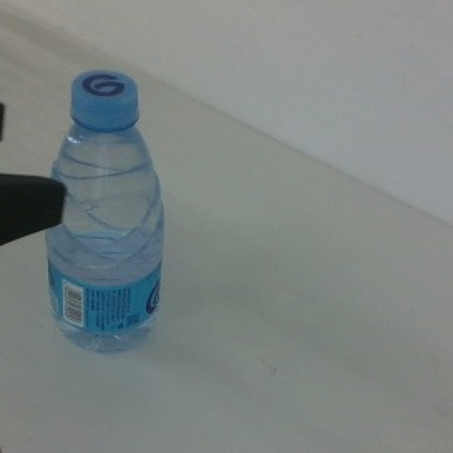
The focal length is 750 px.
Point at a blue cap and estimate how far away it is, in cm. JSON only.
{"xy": [103, 88], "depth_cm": 34.7}
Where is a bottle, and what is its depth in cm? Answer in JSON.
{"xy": [107, 243], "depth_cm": 38.7}
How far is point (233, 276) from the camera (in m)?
0.520
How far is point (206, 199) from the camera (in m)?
0.573
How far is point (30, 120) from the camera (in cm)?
61.6
